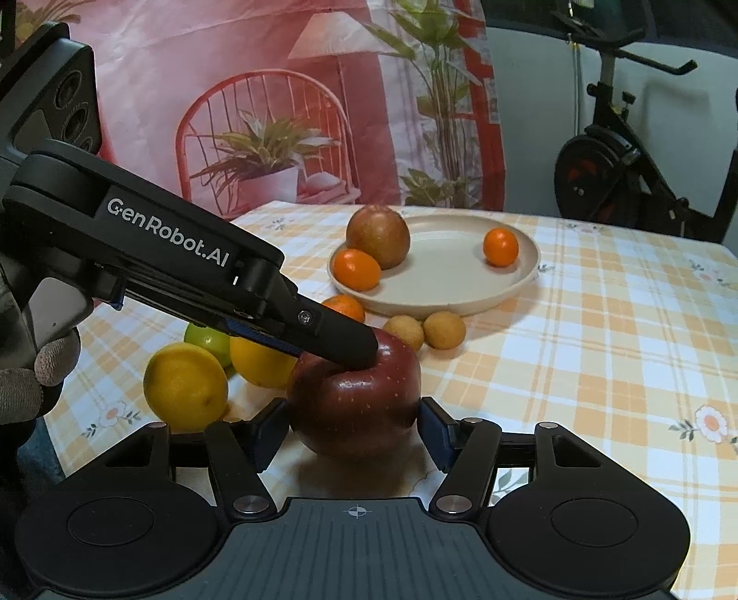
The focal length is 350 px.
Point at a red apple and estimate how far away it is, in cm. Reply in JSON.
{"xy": [342, 413], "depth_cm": 11.8}
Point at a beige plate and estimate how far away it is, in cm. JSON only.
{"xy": [444, 273], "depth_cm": 30.9}
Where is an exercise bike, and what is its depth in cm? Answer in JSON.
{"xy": [603, 167], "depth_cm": 89.9}
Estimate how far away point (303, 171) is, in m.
0.75
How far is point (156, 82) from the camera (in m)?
0.51
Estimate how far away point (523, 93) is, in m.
1.09
